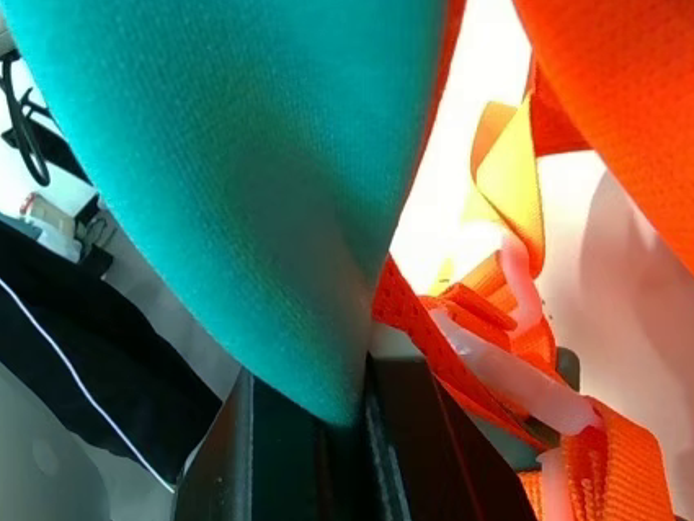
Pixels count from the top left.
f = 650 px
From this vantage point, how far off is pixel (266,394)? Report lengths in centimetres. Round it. 7 centimetres
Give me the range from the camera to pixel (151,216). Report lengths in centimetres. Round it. 6 centimetres
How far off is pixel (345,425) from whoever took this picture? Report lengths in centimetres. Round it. 7 centimetres
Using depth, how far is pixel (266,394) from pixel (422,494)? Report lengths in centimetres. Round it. 2 centimetres
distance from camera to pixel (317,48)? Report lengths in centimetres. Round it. 6 centimetres
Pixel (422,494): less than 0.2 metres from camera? yes
